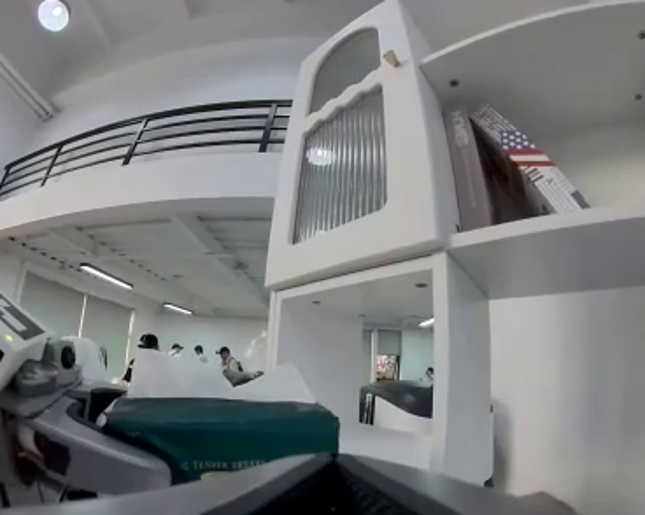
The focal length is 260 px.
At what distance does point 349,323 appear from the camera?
53.6cm

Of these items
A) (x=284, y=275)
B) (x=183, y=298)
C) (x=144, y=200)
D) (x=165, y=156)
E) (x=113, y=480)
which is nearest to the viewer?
(x=113, y=480)

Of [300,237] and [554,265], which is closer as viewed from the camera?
[554,265]

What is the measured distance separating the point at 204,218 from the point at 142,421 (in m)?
2.990

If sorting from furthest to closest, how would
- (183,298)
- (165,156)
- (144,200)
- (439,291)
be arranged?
(183,298) → (165,156) → (144,200) → (439,291)

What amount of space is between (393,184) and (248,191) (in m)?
1.954

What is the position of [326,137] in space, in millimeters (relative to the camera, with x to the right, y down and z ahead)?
(6, -212, 469)

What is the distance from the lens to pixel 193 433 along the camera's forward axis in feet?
0.399

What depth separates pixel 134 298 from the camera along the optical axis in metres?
5.161

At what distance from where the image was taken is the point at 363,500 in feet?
0.212

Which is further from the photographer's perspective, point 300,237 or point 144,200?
point 144,200

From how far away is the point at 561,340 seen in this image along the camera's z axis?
0.696 metres

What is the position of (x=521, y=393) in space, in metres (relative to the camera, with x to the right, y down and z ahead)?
(0.836, 0.518, 0.829)

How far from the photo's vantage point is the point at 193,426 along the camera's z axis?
4.90 inches

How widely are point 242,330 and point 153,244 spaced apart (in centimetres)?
265.7

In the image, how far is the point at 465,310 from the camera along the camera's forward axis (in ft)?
0.884

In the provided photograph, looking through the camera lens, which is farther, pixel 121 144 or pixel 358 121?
pixel 121 144

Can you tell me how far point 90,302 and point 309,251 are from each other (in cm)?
659.2

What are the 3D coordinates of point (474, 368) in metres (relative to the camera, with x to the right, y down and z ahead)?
(0.182, 0.125, 0.267)

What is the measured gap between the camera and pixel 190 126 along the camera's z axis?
271.1cm

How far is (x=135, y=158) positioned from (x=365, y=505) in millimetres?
3512

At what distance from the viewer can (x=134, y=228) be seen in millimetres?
2935

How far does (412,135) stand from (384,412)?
41.53 inches
